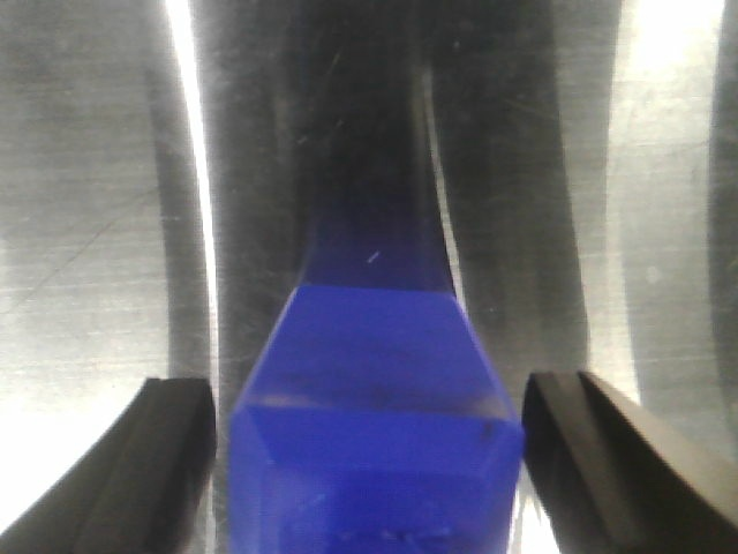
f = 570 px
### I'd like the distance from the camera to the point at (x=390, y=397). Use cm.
9.4

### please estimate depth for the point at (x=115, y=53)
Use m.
0.138

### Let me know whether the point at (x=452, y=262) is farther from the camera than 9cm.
yes

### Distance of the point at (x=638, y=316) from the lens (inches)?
5.9

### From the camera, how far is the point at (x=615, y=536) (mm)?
71

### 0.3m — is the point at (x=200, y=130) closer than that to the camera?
yes

